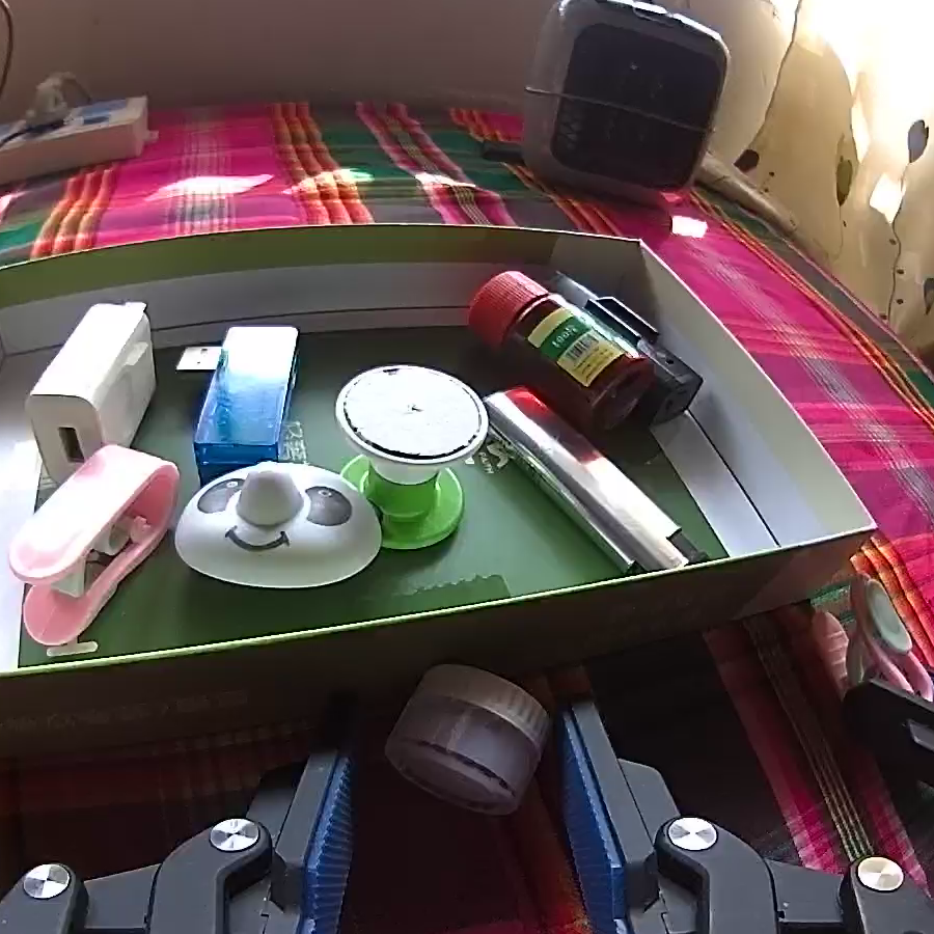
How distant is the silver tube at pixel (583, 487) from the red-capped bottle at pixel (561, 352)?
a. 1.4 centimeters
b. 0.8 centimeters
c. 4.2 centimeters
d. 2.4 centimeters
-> c.
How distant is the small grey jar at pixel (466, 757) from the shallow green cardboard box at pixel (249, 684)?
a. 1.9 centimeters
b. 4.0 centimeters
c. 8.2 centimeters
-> b.
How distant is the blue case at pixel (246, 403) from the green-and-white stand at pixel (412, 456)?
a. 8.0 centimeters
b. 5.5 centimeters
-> b.
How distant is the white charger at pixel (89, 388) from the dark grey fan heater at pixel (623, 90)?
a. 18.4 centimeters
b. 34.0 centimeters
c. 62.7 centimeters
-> b.
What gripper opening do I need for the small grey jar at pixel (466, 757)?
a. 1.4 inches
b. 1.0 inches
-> b.
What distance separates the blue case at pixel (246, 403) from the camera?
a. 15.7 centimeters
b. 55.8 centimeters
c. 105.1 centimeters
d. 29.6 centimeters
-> a.
